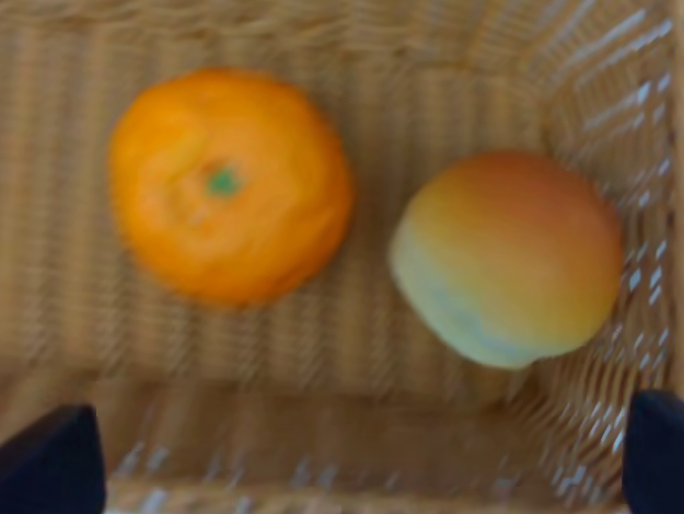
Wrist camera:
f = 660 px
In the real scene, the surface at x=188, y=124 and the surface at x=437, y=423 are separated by 12.6 cm, point to point.
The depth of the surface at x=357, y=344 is 23.6 cm.
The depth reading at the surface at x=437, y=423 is 22.5 cm.
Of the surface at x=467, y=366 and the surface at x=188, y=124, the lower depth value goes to the surface at x=188, y=124.
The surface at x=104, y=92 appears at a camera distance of 24.1 cm.
